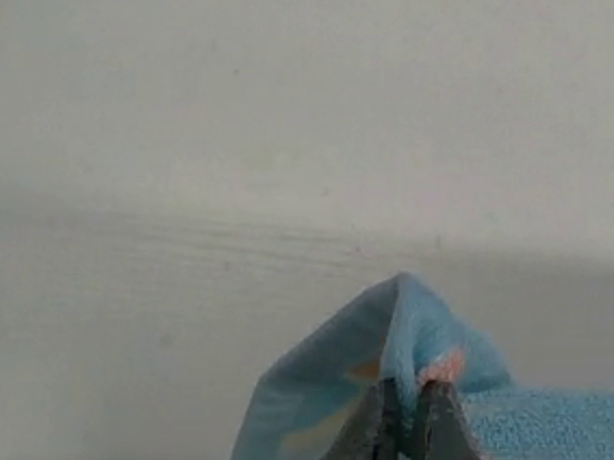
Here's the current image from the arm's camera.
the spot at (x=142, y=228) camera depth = 434 mm.
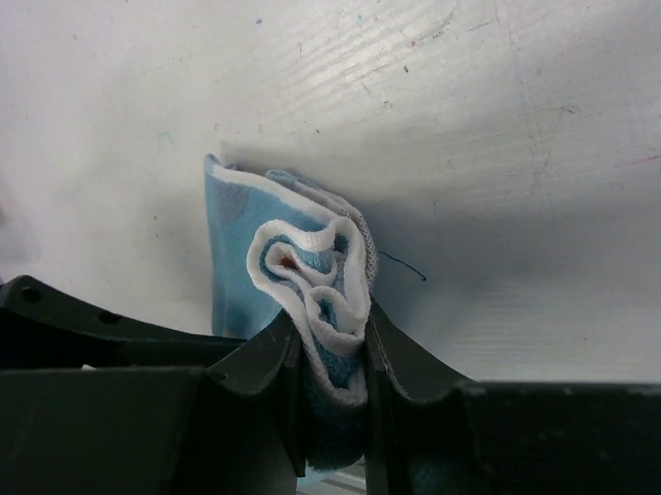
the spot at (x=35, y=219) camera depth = 398 mm.
